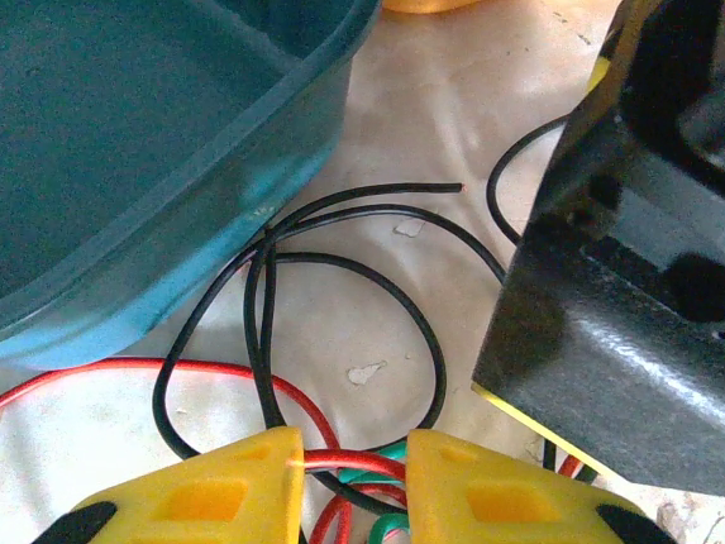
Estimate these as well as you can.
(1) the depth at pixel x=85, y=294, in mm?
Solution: about 97 millimetres
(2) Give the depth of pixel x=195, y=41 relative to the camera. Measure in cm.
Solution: about 18.9 centimetres
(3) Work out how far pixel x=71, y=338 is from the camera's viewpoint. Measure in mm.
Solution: about 112 millimetres
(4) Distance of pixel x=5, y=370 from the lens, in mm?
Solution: about 143 millimetres
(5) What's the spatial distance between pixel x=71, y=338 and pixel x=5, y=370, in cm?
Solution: about 5.1 centimetres
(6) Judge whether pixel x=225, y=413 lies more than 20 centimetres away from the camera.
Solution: no
